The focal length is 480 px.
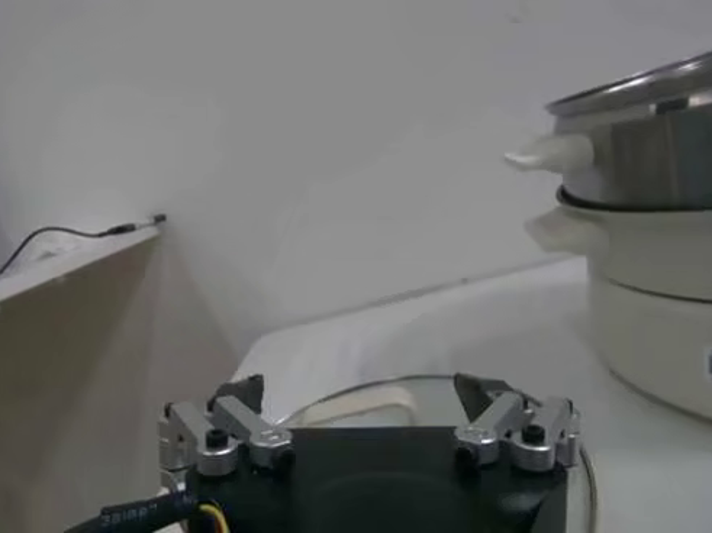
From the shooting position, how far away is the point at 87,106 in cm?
67.7

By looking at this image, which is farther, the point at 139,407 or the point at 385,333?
the point at 139,407

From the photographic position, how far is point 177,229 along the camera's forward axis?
0.71m

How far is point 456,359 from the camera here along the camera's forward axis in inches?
19.30

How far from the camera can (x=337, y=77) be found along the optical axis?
64.3 cm

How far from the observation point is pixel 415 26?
0.62m

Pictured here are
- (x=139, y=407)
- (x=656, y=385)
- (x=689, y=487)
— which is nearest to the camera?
(x=689, y=487)

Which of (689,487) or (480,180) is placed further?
(480,180)

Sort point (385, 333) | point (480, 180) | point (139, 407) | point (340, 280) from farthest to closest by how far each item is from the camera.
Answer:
point (139, 407) > point (340, 280) > point (480, 180) > point (385, 333)

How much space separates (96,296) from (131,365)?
0.13 metres

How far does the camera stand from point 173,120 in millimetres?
673

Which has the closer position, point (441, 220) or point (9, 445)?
point (441, 220)

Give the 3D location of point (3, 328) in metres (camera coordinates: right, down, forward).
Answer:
(-0.607, 0.106, 0.786)

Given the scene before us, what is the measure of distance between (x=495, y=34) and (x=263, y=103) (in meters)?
0.32

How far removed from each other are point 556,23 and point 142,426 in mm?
882

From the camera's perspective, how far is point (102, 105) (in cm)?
67.5

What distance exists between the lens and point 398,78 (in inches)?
25.10

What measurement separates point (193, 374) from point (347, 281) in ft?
1.01

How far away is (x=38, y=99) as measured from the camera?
68.0cm

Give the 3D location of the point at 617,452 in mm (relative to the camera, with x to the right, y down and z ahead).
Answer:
(167, 120, 310)

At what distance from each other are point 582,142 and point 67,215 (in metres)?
0.72

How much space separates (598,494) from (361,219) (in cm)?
47.4

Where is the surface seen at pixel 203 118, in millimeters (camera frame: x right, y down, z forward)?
(-217, -211, 669)
